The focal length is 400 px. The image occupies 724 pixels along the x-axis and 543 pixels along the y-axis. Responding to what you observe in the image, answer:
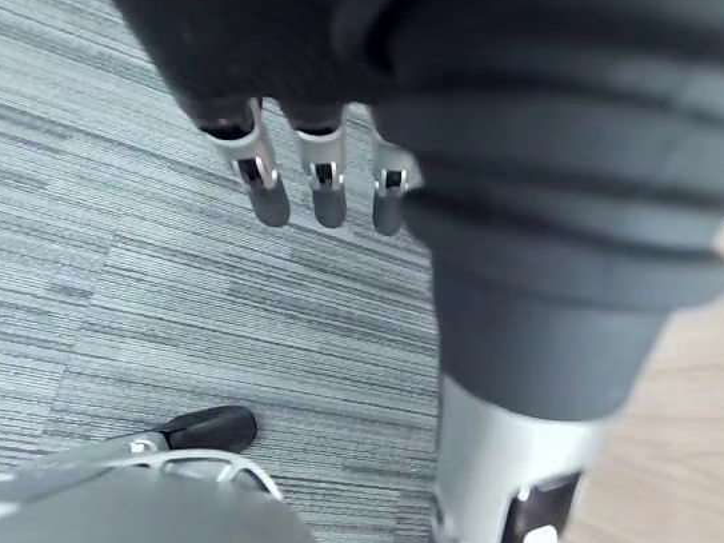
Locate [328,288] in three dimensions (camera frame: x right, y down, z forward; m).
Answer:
(-0.052, 0.028, 0.646)

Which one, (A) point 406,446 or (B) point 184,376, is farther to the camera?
(A) point 406,446

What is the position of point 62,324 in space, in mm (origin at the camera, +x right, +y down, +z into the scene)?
(-369, 67, 523)

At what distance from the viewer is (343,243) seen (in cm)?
67.6

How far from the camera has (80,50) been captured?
625 millimetres

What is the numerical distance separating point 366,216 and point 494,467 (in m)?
0.651

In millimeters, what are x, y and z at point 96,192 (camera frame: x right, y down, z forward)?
(-355, -104, 580)

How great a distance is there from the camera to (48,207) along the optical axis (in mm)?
555

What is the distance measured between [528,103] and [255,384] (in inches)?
23.13

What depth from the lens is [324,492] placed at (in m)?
0.562

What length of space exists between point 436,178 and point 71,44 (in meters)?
0.771

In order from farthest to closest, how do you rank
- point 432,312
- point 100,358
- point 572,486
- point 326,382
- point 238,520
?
point 432,312
point 326,382
point 100,358
point 238,520
point 572,486

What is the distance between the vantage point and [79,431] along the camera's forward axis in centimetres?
49.5

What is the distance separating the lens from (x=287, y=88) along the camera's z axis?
64 millimetres

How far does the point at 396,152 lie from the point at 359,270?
54.0 centimetres

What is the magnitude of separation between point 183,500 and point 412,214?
4.80 inches

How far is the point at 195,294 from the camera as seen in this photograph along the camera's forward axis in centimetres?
58.3

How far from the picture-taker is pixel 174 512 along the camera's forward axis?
11.6 cm

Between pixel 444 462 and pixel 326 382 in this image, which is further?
pixel 326 382

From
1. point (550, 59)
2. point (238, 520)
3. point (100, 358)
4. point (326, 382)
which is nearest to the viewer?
point (550, 59)

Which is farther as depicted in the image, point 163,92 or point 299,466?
point 163,92

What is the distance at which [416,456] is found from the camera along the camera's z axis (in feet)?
2.021
